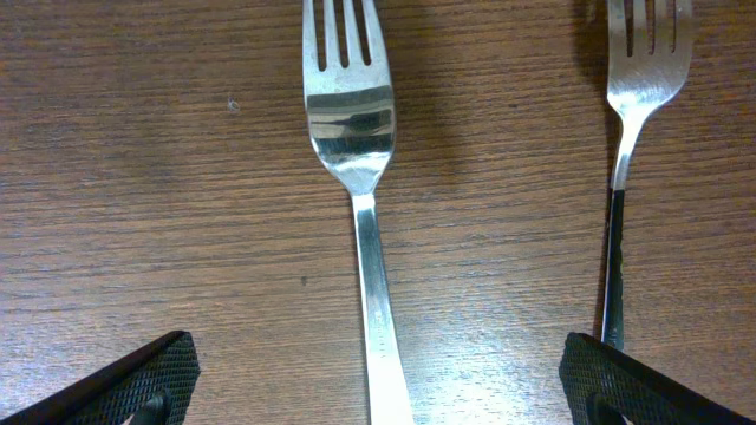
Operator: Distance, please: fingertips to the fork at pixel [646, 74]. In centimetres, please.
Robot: 11.7cm
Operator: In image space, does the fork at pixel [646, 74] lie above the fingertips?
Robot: yes
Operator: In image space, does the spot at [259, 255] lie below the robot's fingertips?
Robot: no
